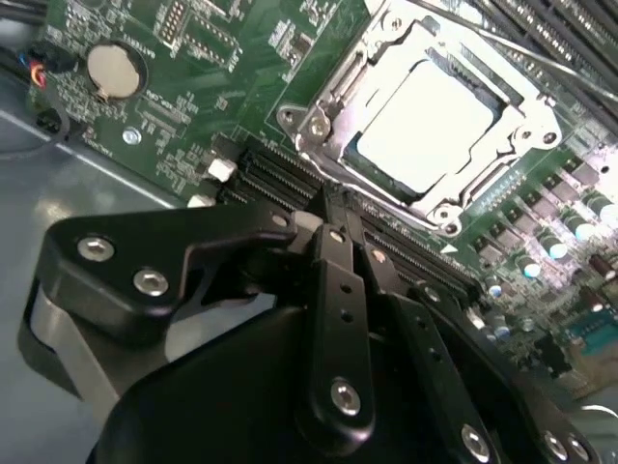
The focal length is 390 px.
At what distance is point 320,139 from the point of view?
0.159 metres

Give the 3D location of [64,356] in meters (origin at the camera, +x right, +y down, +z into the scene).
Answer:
(-0.045, 0.023, 0.070)

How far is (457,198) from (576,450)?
112 millimetres

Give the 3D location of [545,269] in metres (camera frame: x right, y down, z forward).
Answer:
(0.122, 0.020, 0.195)

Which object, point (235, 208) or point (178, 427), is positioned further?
point (235, 208)

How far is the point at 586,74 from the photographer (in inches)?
5.64

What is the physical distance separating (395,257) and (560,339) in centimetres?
11.7

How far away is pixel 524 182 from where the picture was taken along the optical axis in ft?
0.555

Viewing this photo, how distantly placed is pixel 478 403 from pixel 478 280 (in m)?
0.120

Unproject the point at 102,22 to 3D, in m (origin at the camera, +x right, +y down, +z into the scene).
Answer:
(-0.077, -0.078, 0.143)

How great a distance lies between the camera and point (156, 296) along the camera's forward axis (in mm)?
68

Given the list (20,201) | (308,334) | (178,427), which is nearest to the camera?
(178,427)

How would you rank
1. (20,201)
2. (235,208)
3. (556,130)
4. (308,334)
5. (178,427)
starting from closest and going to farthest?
(178,427), (308,334), (235,208), (20,201), (556,130)

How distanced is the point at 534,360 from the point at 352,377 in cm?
21.2

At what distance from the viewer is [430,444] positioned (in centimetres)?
6.5

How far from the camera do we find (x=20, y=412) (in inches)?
9.61

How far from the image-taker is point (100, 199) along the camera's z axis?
6.21 inches

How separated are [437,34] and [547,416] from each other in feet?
0.405

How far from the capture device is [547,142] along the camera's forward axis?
15.8 centimetres

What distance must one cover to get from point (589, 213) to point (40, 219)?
229mm

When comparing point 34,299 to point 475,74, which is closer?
point 34,299

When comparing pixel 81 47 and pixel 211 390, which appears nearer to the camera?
pixel 211 390

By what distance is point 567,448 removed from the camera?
0.254 feet
